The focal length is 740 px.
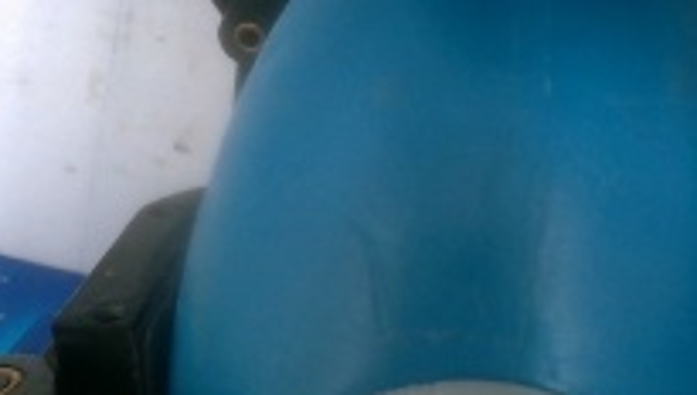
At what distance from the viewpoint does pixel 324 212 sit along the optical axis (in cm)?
6.3

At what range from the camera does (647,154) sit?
0.199 feet

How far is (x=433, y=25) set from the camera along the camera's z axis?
0.06m

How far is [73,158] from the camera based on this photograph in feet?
1.20

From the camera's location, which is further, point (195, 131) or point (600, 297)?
point (195, 131)

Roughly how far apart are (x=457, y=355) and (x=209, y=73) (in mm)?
309

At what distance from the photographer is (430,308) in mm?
60

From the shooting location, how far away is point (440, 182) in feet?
0.20

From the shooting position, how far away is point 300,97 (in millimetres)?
66

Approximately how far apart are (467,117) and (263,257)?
0.071ft

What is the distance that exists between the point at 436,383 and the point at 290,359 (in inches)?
0.51

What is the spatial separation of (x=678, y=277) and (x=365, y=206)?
27mm

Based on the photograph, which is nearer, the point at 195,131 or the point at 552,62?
the point at 552,62

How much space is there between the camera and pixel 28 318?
0.33 meters

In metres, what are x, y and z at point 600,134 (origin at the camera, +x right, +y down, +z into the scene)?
(0.021, -0.005, 0.060)

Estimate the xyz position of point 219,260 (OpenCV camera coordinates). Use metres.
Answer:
(-0.012, 0.006, 0.070)

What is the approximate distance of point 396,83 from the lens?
63 mm

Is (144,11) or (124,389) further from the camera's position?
(144,11)

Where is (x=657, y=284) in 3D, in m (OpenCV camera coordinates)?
(0.025, 0.007, 0.061)
